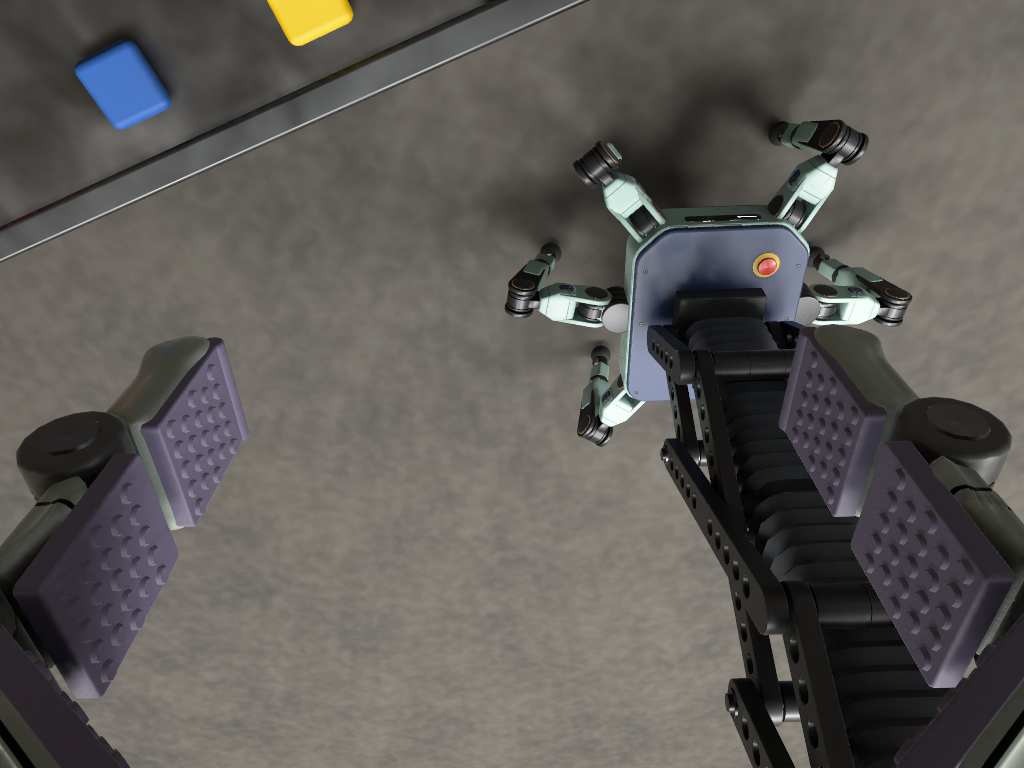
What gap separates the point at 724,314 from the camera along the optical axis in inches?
50.96

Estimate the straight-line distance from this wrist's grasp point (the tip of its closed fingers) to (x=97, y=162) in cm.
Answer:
54.8

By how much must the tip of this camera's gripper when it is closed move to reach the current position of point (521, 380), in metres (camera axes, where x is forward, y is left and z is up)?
(1.639, -0.024, 0.008)

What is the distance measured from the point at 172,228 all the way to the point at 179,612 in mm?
1345

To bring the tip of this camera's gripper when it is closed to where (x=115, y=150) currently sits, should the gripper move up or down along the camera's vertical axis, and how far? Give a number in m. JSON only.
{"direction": "up", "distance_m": 0.177}

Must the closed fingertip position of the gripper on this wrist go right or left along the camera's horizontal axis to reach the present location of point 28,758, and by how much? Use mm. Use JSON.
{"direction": "left", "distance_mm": 45}

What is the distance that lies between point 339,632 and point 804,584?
1.955 meters

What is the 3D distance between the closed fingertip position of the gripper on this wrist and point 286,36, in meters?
0.452

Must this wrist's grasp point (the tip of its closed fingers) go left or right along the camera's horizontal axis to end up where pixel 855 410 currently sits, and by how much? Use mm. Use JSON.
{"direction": "right", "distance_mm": 54}

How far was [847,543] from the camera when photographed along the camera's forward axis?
0.829 meters

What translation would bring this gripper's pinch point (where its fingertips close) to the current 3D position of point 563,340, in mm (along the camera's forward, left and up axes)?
(1573, -123, 103)

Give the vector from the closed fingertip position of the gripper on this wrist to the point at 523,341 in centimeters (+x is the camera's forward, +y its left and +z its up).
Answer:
(157.3, -2.7, 10.0)

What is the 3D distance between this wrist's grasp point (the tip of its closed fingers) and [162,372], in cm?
6.2

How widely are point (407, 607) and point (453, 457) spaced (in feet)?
2.154

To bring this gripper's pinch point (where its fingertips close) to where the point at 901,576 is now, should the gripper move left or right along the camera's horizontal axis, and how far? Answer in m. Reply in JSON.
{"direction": "right", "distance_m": 0.055}

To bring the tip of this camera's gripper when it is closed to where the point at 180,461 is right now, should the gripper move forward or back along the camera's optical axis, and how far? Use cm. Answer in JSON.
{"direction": "back", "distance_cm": 2.2}

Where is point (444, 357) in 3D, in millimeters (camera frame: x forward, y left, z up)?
(1737, 163, 64)

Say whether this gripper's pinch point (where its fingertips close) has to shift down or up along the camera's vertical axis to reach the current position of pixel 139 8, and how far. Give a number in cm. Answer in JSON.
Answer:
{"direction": "up", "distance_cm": 25.6}

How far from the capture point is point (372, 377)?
1770 millimetres

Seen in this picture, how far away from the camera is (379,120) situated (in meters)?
1.412
